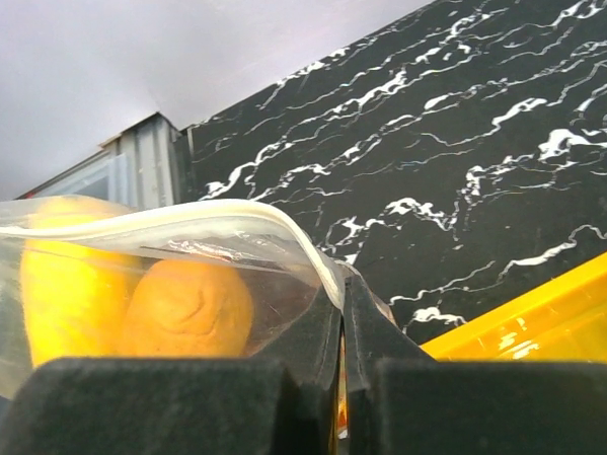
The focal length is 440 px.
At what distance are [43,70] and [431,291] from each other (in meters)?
0.497

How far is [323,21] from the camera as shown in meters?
0.549

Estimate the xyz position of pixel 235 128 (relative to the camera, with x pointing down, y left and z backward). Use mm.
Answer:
(-122, 82, -551)

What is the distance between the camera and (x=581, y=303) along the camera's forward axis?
0.909 feet

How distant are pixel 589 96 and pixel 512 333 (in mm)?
246

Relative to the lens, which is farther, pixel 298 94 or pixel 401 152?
pixel 298 94

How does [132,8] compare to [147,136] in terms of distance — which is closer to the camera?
[132,8]

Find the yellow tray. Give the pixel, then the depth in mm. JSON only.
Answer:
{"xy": [566, 334], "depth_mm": 296}

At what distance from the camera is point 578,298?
0.268m

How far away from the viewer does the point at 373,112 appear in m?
0.471

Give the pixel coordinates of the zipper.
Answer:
(221, 208)

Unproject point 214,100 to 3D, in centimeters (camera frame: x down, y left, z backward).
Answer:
(-16.6, 11.5, -59.1)

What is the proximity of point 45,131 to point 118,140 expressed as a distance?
85 millimetres

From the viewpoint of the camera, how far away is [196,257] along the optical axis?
16.0cm

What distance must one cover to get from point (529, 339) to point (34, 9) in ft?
1.847

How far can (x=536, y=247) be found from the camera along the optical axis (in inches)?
13.16

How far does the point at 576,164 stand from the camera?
351mm

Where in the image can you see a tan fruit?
(187,309)

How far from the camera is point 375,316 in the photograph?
103 millimetres

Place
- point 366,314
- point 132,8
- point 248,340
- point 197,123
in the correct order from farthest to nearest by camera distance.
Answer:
point 197,123 → point 132,8 → point 248,340 → point 366,314
